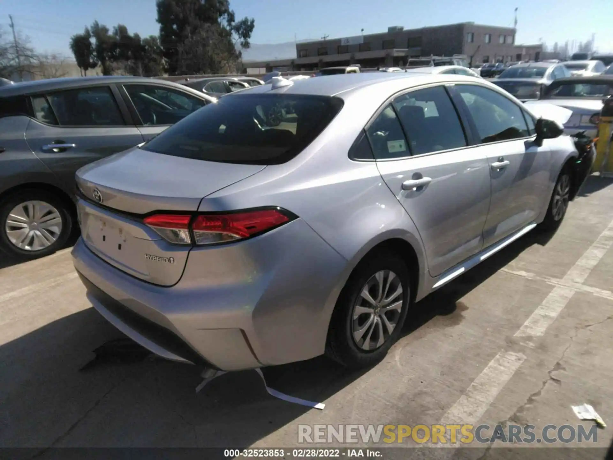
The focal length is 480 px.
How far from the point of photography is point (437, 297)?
3805 mm

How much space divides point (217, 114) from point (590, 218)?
15.3ft

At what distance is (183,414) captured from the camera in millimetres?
2588

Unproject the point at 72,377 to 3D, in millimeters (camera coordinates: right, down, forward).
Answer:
(-1428, 899, 2906)

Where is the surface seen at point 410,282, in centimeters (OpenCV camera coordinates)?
(67, 34, 305)

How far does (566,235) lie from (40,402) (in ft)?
16.3

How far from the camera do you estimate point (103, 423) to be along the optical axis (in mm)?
2531

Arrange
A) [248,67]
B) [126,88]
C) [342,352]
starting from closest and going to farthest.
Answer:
1. [342,352]
2. [126,88]
3. [248,67]

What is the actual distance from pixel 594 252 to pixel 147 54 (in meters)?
52.9

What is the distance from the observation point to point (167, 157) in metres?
2.73

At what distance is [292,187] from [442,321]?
1.79 meters

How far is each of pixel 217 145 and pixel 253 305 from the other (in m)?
1.07

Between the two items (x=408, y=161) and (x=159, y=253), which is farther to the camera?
(x=408, y=161)

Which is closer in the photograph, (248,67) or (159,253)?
(159,253)

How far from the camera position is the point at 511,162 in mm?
3744

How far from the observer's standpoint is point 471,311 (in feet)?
11.7

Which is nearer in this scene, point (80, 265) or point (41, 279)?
point (80, 265)

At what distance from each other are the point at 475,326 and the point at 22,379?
2.96 m

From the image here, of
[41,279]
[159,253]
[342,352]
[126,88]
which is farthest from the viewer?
[126,88]

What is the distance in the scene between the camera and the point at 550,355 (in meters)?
3.02

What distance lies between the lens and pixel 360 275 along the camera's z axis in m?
2.55

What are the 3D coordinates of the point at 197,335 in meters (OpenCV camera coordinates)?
(-0.50, 0.48, 2.17)

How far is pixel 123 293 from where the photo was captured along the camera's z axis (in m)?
2.40
